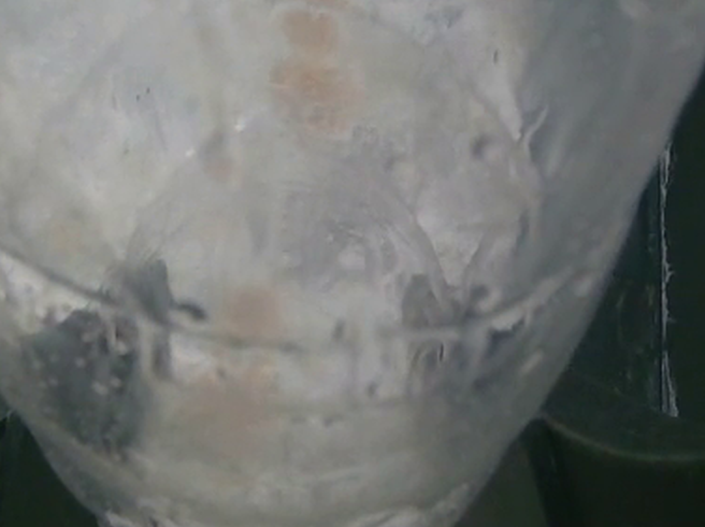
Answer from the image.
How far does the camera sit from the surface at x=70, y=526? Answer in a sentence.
The surface at x=70, y=526 lies at roughly 3.6 in from the camera.
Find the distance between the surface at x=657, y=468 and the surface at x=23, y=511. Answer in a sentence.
The 3D distance between the surface at x=657, y=468 and the surface at x=23, y=511 comes to 2.4 in.
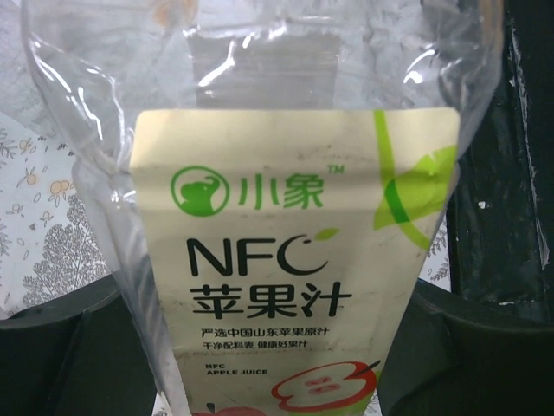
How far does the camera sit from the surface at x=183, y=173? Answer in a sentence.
The surface at x=183, y=173 lies at roughly 2.1 in from the camera.
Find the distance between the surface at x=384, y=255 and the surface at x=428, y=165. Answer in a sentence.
The 3D distance between the surface at x=384, y=255 and the surface at x=428, y=165 comes to 0.7 in.
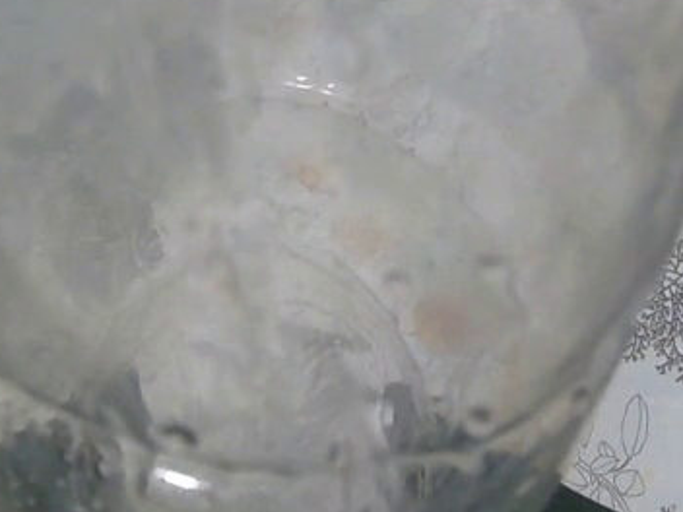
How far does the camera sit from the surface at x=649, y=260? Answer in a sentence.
The surface at x=649, y=260 lies at roughly 10.9 in from the camera.
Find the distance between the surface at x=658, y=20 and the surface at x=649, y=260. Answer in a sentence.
The 3D distance between the surface at x=658, y=20 and the surface at x=649, y=260 comes to 3.8 in.
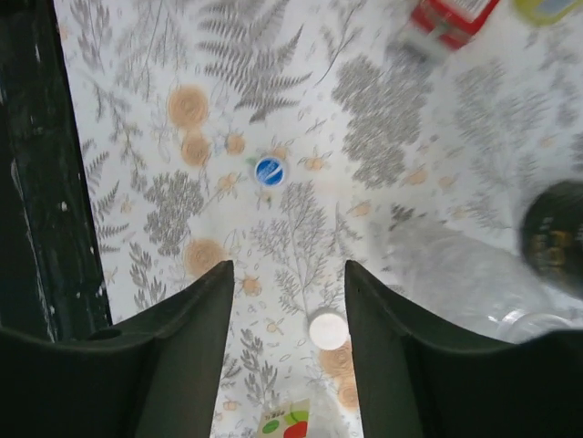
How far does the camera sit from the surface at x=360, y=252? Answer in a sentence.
The surface at x=360, y=252 lies at roughly 13.6 in from the camera.
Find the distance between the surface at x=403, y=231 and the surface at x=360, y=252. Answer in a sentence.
The 3D distance between the surface at x=403, y=231 and the surface at x=360, y=252 comes to 1.8 in.
